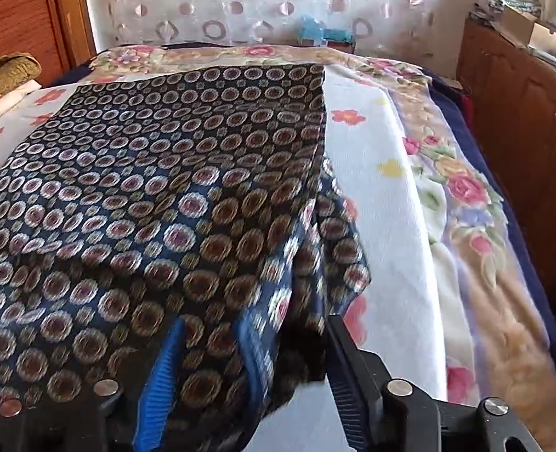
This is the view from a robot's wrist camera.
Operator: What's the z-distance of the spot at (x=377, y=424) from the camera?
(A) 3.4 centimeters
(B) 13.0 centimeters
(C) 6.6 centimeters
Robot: C
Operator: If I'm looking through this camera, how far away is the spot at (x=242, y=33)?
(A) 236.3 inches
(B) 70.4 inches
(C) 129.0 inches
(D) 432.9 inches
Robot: B
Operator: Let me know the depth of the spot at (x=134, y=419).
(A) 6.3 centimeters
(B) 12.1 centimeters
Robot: A
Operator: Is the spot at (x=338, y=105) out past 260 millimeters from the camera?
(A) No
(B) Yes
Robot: B
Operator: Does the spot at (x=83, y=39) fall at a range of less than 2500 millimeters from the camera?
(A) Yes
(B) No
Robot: A
